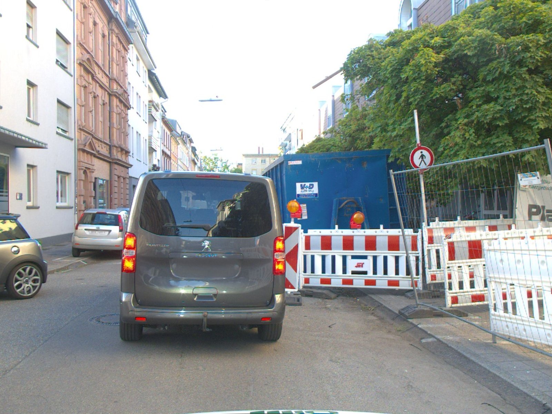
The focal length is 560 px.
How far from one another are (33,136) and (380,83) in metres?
13.3

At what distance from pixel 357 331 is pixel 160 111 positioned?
53927mm

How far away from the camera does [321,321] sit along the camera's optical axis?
774cm

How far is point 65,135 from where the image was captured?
24170 mm

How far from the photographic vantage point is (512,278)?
597 centimetres

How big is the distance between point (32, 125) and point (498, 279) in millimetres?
17979

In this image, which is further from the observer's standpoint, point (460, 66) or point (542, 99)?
point (460, 66)

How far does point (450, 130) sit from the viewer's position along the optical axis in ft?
31.8

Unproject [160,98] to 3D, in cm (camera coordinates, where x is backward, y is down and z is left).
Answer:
(-5833, -1086, 1219)

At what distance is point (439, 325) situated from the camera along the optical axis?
7569mm

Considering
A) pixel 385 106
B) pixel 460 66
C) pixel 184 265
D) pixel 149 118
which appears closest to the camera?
pixel 184 265

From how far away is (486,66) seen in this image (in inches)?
357

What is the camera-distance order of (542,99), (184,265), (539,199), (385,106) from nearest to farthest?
(184,265) < (542,99) < (539,199) < (385,106)

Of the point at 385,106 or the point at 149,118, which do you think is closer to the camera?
the point at 385,106

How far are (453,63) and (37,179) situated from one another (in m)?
15.7

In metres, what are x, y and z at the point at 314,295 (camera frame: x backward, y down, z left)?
(-9.67, 1.46, -0.66)

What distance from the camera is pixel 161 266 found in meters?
5.77

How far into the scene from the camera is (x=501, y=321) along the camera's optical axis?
20.2 ft

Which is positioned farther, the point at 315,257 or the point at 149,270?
the point at 315,257

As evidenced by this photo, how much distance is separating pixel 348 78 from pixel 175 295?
740cm

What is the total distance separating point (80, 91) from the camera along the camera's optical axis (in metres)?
25.7

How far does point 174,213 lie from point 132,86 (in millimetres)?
36338

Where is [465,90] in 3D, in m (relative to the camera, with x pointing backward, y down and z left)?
(-10.67, -2.10, -3.61)
